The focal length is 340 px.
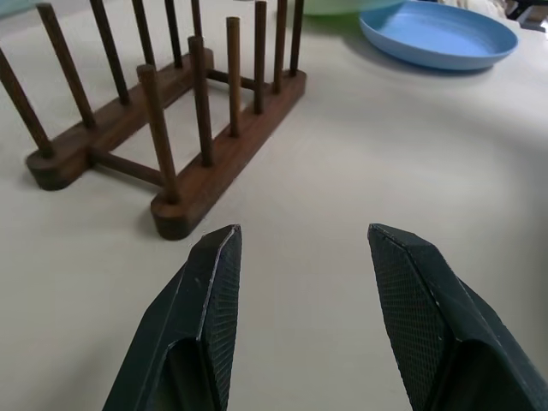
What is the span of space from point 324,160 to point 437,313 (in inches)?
7.94

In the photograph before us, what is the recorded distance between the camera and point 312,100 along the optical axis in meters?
0.316

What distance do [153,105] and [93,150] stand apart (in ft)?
0.351

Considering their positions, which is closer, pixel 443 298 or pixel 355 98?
pixel 443 298

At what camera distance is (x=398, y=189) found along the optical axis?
0.237 m

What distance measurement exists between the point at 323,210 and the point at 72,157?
168 millimetres

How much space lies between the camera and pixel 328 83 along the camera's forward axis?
0.341 meters

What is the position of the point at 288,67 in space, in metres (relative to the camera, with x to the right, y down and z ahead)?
(0.015, -0.146, 0.353)

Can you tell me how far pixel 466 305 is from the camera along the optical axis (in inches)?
2.50

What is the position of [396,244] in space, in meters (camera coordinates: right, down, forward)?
(0.030, 0.009, 0.084)

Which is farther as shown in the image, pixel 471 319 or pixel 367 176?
pixel 367 176

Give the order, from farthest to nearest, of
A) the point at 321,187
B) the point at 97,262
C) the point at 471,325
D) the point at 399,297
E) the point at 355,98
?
1. the point at 355,98
2. the point at 321,187
3. the point at 97,262
4. the point at 399,297
5. the point at 471,325

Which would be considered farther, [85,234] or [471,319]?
[85,234]

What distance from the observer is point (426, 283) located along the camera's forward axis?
6.8 cm

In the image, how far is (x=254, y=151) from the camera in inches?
9.87

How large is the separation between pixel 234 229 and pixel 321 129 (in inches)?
8.08

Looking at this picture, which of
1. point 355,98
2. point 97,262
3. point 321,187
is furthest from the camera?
point 355,98

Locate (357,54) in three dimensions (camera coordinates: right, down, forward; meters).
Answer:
(0.097, -0.178, 0.394)

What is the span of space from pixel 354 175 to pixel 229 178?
0.090m

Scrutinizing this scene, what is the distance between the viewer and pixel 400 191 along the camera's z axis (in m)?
0.235

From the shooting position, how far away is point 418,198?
0.758 feet

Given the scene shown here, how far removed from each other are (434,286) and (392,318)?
2.3cm

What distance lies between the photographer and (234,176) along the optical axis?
0.758 feet
